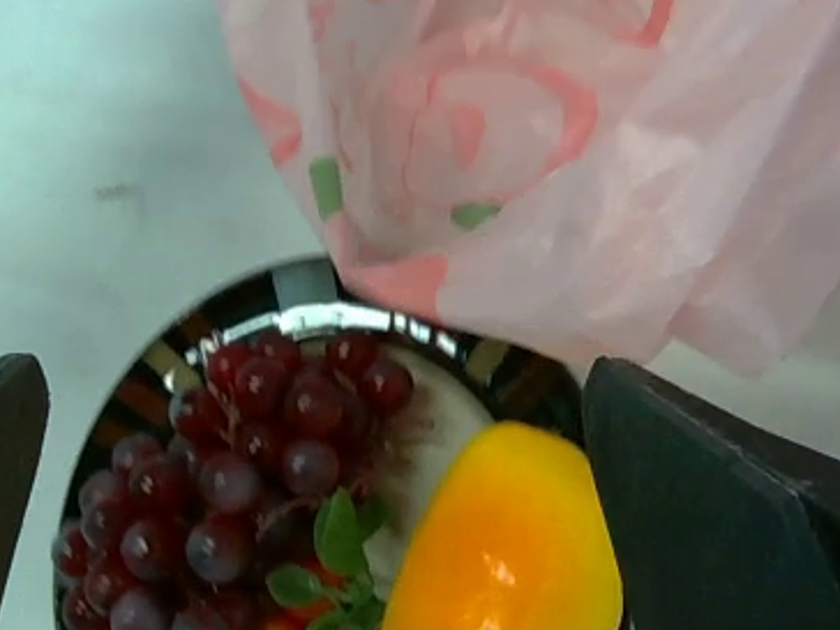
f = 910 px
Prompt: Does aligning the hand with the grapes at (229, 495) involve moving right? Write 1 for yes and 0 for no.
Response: 0

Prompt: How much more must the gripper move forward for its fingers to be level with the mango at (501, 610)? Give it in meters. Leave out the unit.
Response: 0.006

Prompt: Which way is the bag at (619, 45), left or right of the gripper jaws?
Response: right

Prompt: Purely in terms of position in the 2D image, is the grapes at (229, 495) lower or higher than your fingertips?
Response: lower

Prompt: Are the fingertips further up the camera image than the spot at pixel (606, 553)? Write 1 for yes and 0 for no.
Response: 1

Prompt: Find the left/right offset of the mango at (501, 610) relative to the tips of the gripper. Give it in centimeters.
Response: right by 5.2

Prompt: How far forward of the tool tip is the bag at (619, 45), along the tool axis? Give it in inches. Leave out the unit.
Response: 8.3

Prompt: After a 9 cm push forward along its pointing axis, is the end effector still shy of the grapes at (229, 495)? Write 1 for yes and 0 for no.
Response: 0

